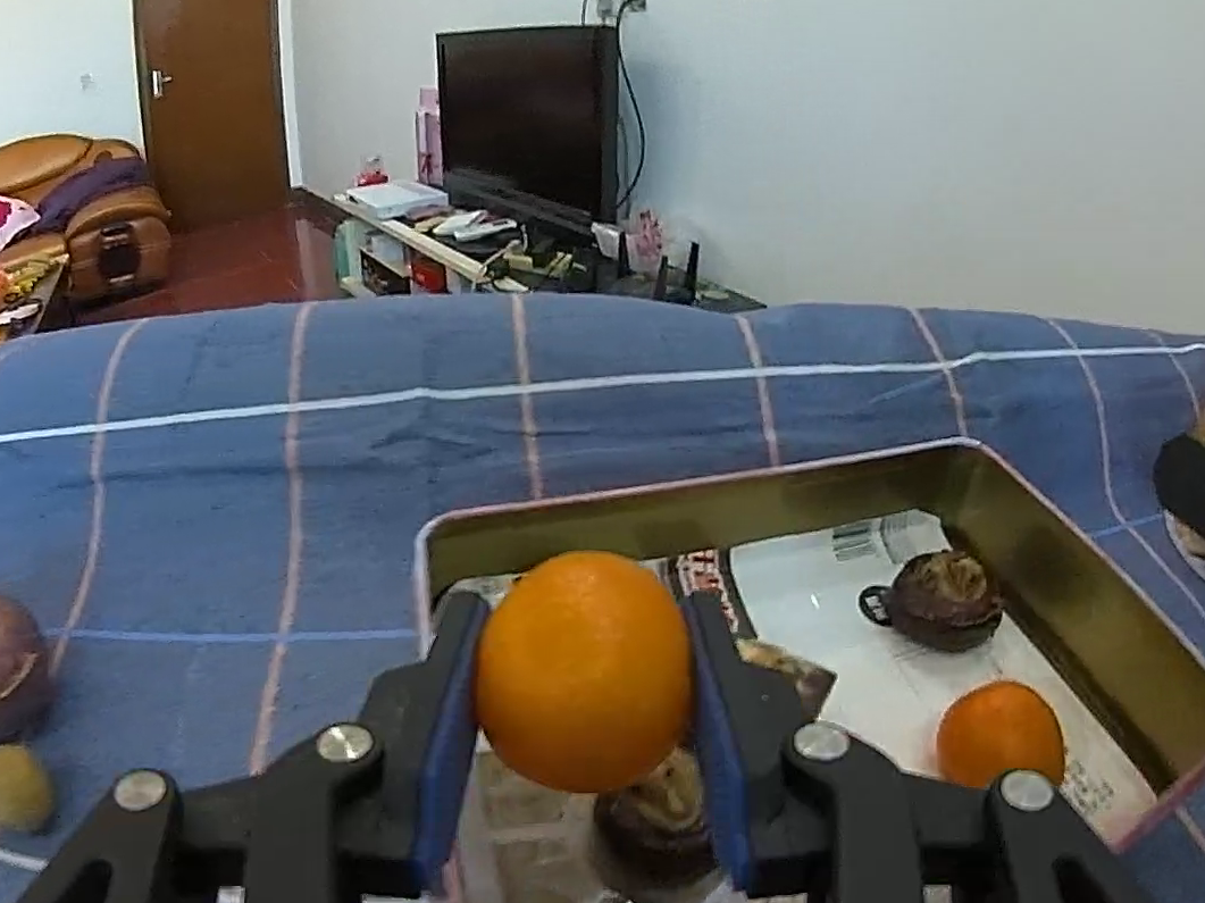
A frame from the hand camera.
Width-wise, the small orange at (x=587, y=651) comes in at 3.2 centimetres.
